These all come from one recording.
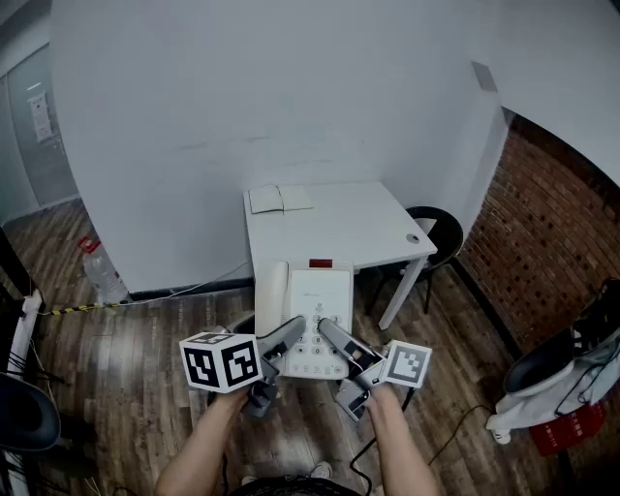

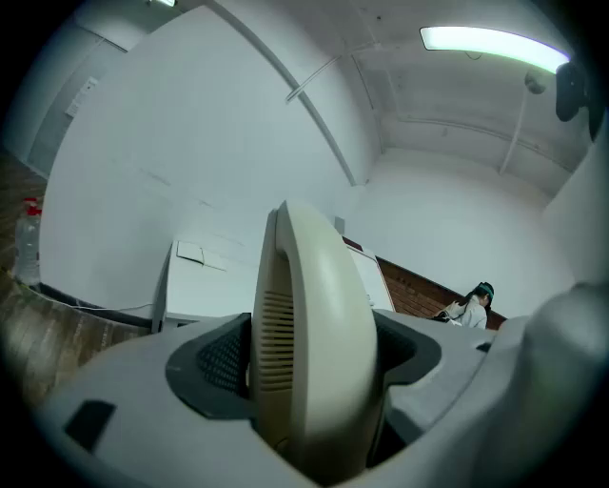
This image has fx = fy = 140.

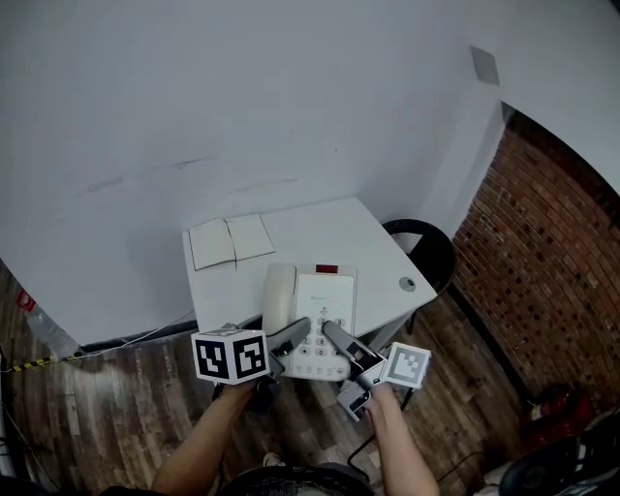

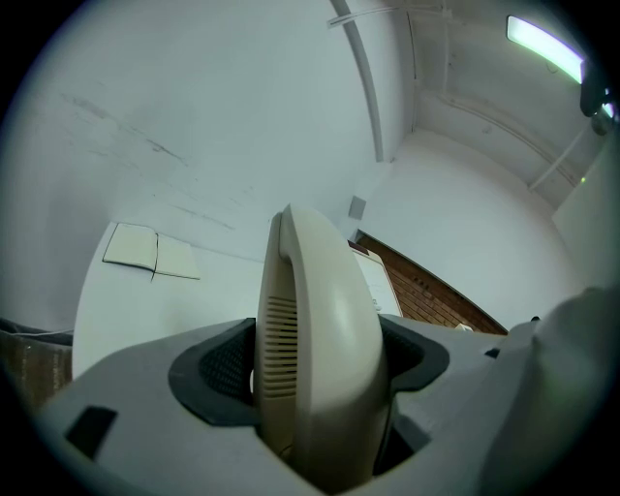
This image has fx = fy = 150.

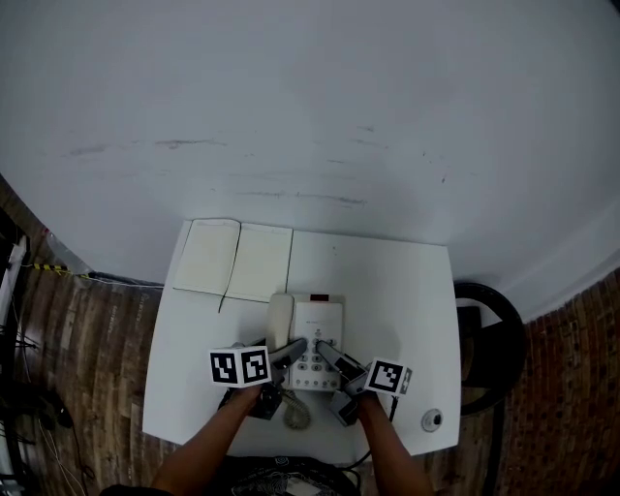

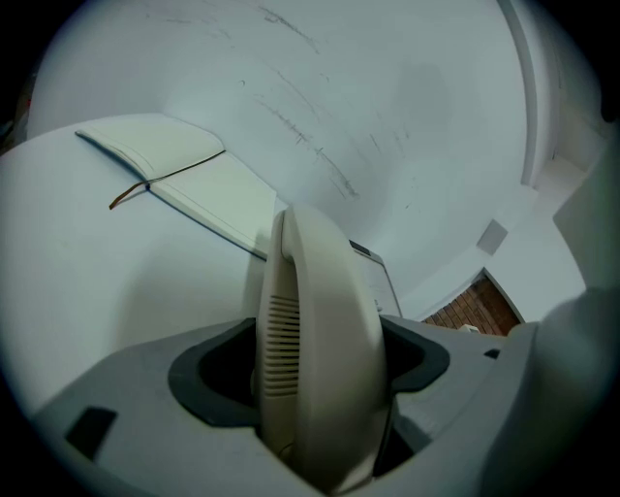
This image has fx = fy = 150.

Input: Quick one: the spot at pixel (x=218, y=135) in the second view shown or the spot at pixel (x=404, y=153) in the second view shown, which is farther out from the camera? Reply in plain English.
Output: The spot at pixel (x=404, y=153) in the second view shown lies farther out.
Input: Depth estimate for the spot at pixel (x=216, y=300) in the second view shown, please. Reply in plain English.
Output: Looks like 53.5 cm.
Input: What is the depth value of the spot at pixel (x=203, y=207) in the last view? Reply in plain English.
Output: Close to 13.3 cm.
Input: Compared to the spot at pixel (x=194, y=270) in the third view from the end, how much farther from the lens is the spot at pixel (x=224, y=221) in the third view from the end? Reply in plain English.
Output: 18.5 cm, approximately.
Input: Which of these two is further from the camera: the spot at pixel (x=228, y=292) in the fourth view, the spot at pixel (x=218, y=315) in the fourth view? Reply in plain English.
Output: I think the spot at pixel (x=228, y=292) in the fourth view.
